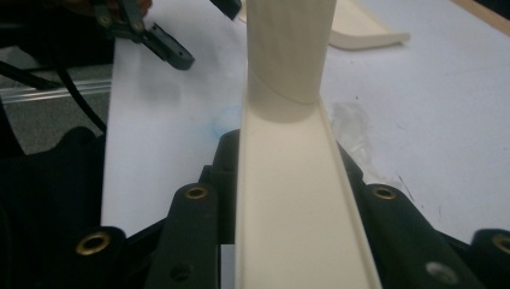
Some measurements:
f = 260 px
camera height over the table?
16.0 centimetres
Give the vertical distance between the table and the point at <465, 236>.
0.0 centimetres
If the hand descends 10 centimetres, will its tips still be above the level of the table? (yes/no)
no
